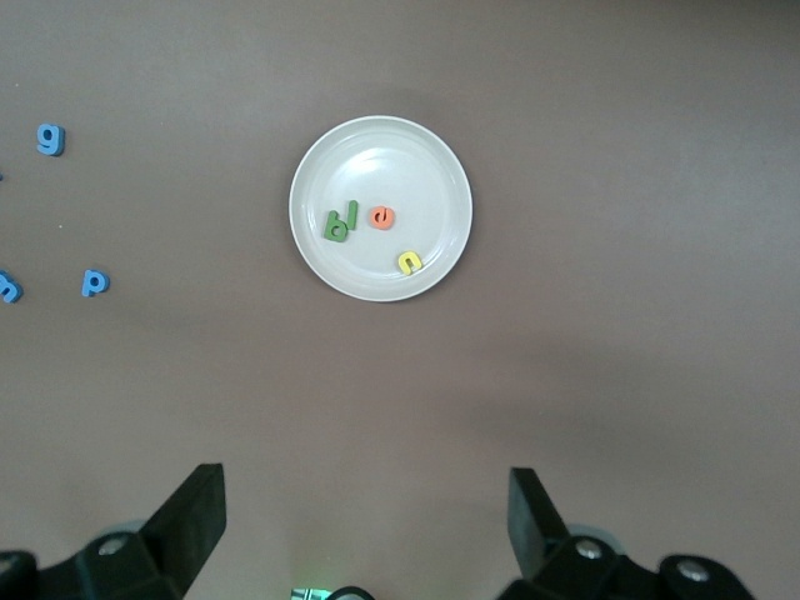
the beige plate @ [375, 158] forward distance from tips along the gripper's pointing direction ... 39.0 cm
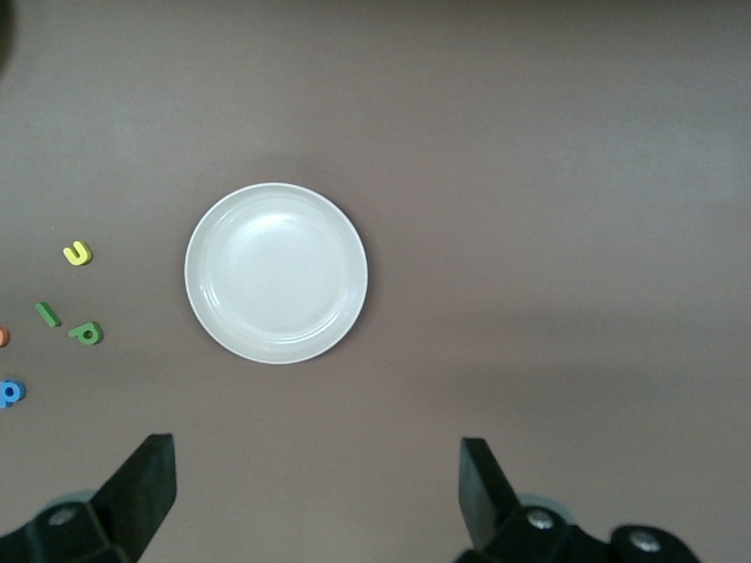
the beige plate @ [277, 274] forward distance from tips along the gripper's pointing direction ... 38.6 cm
